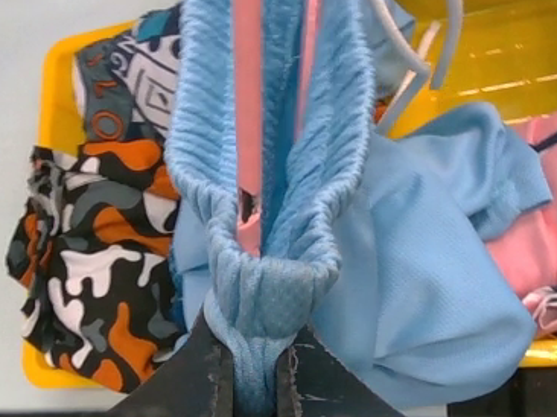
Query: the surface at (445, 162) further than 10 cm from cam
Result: yes
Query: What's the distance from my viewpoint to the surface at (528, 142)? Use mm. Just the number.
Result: 303
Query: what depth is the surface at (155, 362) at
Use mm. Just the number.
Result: 332
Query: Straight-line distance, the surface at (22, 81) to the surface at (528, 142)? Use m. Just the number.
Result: 0.422
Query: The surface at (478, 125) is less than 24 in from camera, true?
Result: yes
